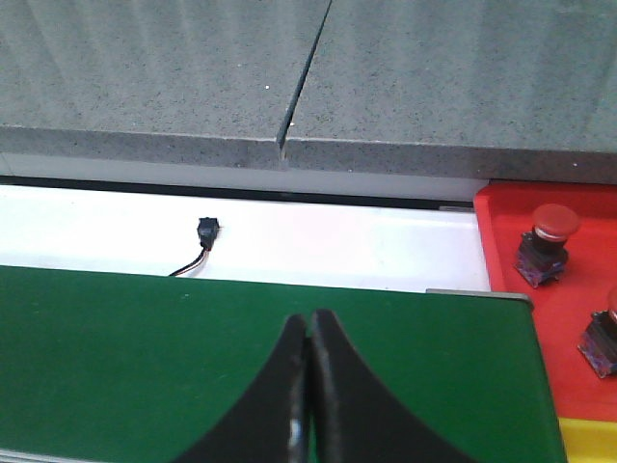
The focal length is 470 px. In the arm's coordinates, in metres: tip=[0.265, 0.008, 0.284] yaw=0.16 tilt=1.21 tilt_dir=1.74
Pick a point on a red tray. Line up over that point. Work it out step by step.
Red tray: pixel (564, 303)
Spot straight below the gripper: below the picture
Error right in the picture ≈ 0.226 m
Error up in the picture ≈ 0.217 m
Picture right, in the arm's axes = (cos(yaw), sin(yaw)) = (cos(0.16), sin(0.16)) = (0.987, 0.159)
Picture up, in the arm's axes = (-sin(yaw), cos(yaw)) = (-0.159, 0.987)
Move = error right × picture right + error up × picture up = 0.226 × (0.987, 0.159) + 0.217 × (-0.159, 0.987) = (0.189, 0.250) m
Goal = tip + move = (0.265, 0.008) + (0.189, 0.250) = (0.454, 0.258) m
Distance to move = √(0.189² + 0.250²) = 0.313 m
Lined up before moving (within 0.02 m)? 0.313 ≥ 0.02, so no
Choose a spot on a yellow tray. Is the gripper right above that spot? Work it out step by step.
Yellow tray: pixel (590, 441)
Spot straight below the gripper: below the picture
Error right in the picture ≈ 0.189 m
Error up in the picture ≈ 0.085 m
Picture right, in the arm's axes = (cos(yaw), sin(yaw)) = (cos(0.16), sin(0.16)) = (0.987, 0.159)
Picture up, in the arm's axes = (-sin(yaw), cos(yaw)) = (-0.159, 0.987)
Move = error right × picture right + error up × picture up = 0.189 × (0.987, 0.159) + 0.085 × (-0.159, 0.987) = (0.173, 0.114) m
Goal = tip + move = (0.265, 0.008) + (0.173, 0.114) = (0.438, 0.122) m
Distance to move = √(0.173² + 0.114²) = 0.207 m
Lined up (within 0.02 m)? 0.207 ≥ 0.02, so no
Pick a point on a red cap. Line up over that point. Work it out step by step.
Red cap: pixel (555, 221)
Spot straight below the gripper: below the picture
Error right in the picture ≈ 0.207 m
Error up in the picture ≈ 0.245 m
Picture right, in the arm's axes = (cos(yaw), sin(yaw)) = (cos(0.16), sin(0.16)) = (0.987, 0.159)
Picture up, in the arm's axes = (-sin(yaw), cos(yaw)) = (-0.159, 0.987)
Move = error right × picture right + error up × picture up = 0.207 × (0.987, 0.159) + 0.245 × (-0.159, 0.987) = (0.165, 0.275) m
Goal = tip + move = (0.265, 0.008) + (0.165, 0.275) = (0.430, 0.283) m
Distance to move = √(0.165² + 0.275²) = 0.321 m
Lined up before moving (within 0.02 m)? 0.321 ≥ 0.02, so no
